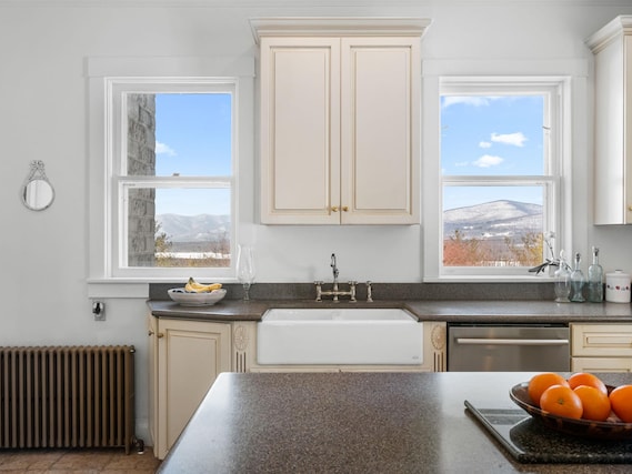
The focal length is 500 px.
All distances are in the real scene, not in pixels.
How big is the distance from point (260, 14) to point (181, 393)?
2.28 meters

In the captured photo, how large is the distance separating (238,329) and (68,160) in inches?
63.2

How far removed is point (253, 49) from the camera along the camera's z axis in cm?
311

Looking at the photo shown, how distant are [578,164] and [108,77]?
2963 millimetres

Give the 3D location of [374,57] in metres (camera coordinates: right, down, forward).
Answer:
(0.32, -0.99, 2.77)

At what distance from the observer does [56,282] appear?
3.13m

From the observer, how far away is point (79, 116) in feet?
10.2

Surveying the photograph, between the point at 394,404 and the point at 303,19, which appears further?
the point at 303,19

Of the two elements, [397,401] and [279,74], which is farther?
[279,74]

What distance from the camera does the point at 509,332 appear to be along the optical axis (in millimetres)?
2449

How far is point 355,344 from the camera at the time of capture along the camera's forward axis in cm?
248

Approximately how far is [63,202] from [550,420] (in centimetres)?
303

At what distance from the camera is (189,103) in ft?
10.6

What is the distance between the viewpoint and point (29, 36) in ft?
10.2

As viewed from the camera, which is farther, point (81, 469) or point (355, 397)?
point (81, 469)

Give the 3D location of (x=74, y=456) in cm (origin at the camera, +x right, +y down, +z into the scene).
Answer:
(-139, 127, 288)

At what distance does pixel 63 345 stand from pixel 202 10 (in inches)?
88.7

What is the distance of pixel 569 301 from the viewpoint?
2.98 metres

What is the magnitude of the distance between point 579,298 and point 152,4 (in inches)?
123

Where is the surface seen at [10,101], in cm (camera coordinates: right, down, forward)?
(-189, -84, 310)

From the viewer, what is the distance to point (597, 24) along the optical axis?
3131 millimetres
